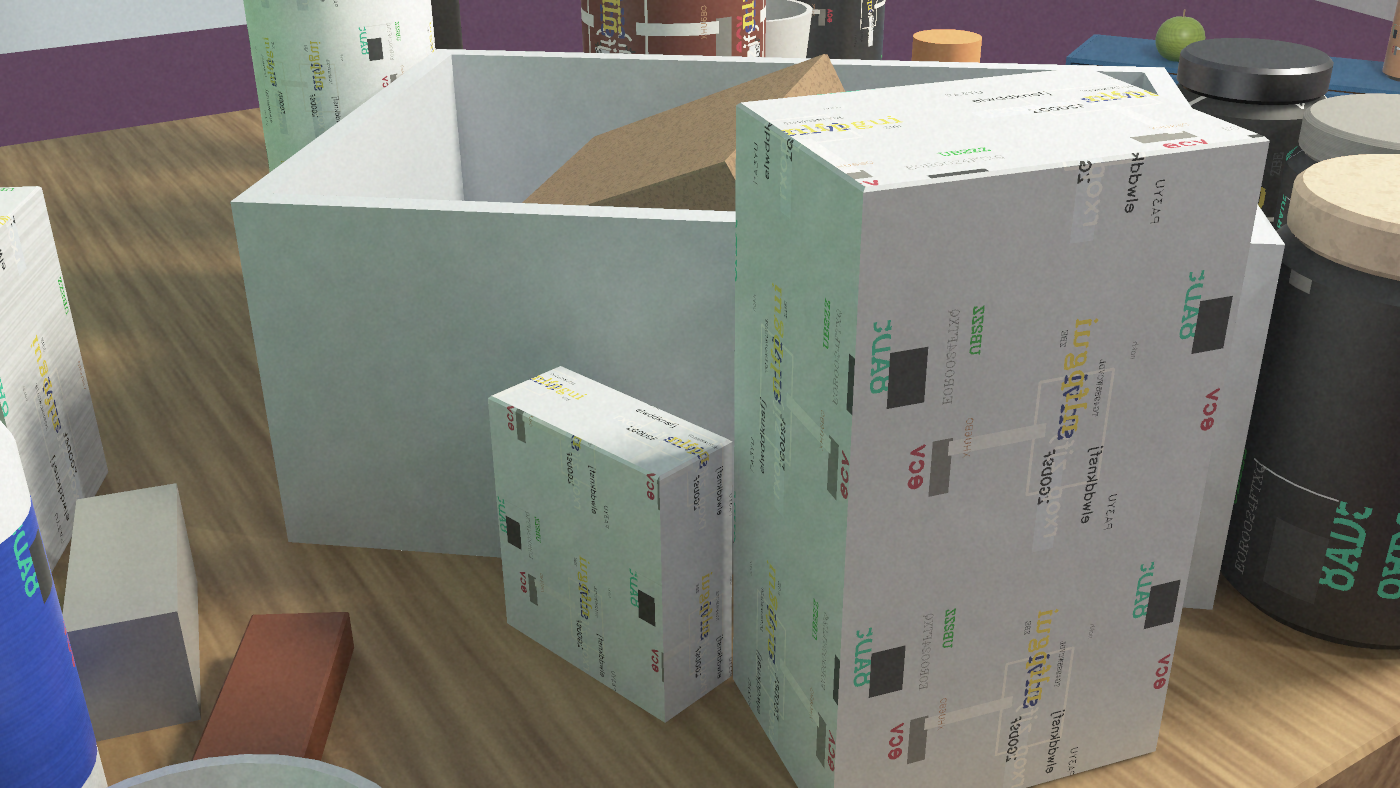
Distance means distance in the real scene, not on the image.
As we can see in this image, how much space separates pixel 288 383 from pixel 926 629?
0.733 feet

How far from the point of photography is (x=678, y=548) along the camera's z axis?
0.356 meters

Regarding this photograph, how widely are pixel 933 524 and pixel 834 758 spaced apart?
0.065 m

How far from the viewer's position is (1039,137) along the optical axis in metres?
0.290

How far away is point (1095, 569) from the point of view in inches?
12.87

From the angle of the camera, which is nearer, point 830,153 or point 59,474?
point 830,153

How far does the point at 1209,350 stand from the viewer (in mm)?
309

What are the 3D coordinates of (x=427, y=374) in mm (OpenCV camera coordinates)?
(-84, -6, 423)

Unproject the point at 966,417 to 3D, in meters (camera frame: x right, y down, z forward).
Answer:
(0.057, 0.005, 0.293)

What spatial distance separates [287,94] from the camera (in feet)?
1.827

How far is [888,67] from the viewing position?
55.1cm

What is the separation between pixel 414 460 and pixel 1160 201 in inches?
9.83

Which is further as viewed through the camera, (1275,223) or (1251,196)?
(1275,223)

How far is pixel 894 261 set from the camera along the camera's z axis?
0.885 feet

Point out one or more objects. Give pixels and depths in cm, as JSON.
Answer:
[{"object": "block", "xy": [134, 611], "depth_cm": 36.3}]

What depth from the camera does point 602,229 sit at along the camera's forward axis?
0.393 meters

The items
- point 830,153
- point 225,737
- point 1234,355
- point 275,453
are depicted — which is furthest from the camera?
point 275,453

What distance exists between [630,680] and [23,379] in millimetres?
216
